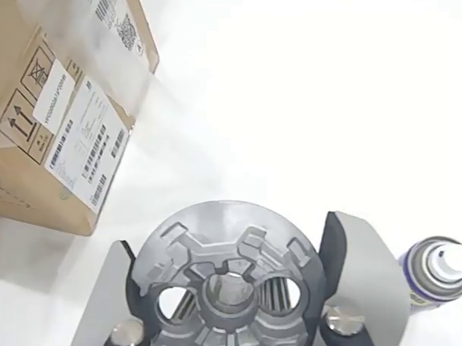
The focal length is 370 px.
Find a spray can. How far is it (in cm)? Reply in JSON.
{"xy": [436, 272], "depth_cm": 23.2}
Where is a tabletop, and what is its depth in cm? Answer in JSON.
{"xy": [301, 90], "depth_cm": 39.5}
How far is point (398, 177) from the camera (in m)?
0.355
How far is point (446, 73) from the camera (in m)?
0.387
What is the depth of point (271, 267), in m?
0.104
